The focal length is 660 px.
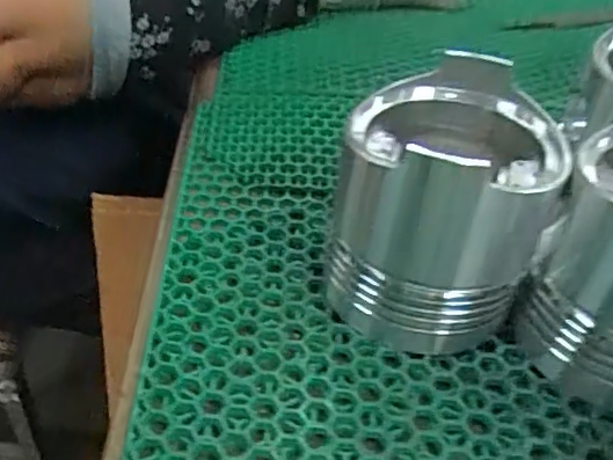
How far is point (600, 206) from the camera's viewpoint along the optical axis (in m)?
0.256

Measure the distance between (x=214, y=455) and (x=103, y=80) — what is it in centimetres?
31.8

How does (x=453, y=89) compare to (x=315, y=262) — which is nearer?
(x=453, y=89)

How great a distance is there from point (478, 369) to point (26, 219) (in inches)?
17.80

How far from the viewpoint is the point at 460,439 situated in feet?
0.845

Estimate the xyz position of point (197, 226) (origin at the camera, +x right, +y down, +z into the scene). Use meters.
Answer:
(-0.058, -0.002, 0.347)

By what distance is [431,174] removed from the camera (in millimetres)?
240

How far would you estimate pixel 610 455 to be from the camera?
25.8 centimetres

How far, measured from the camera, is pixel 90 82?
1.527ft

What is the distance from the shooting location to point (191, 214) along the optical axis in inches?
14.01

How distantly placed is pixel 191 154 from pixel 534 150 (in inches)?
7.84

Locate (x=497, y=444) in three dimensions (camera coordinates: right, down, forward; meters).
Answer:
(0.072, 0.082, 0.258)

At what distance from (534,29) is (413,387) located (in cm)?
39.6

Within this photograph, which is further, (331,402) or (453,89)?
(453,89)

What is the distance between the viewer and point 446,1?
594 mm

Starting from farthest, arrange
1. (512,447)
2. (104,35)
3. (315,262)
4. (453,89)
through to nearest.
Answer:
1. (104,35)
2. (315,262)
3. (453,89)
4. (512,447)

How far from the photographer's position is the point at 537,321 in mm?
292

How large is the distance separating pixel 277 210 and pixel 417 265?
10.6 cm

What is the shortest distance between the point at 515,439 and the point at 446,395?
3.0 cm

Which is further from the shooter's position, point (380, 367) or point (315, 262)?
point (315, 262)

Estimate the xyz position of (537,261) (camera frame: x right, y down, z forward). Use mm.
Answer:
(93, 13, 283)

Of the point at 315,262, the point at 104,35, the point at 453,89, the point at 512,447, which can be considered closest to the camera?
the point at 512,447

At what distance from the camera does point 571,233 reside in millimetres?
269
